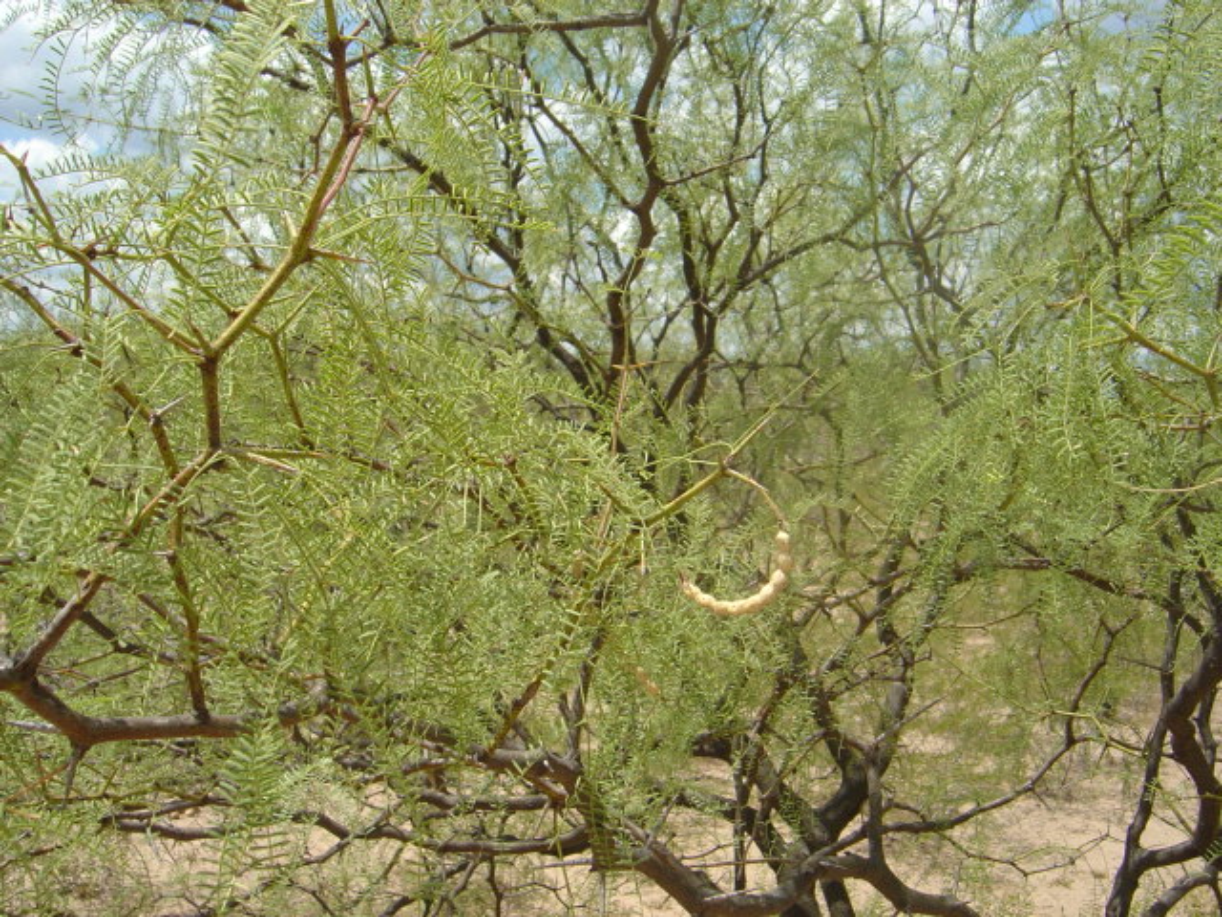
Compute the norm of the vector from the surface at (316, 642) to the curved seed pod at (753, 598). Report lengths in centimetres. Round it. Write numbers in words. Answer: thirty-six centimetres
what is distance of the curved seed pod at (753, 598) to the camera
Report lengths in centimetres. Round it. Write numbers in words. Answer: one hundred five centimetres
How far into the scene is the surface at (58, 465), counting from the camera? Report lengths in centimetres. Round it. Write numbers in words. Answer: ninety-six centimetres
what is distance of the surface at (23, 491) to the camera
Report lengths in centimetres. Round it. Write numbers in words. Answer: ninety-six centimetres
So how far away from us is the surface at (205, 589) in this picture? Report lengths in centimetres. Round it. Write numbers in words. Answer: one hundred twenty centimetres
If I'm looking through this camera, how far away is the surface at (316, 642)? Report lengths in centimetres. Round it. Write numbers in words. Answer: one hundred eighteen centimetres
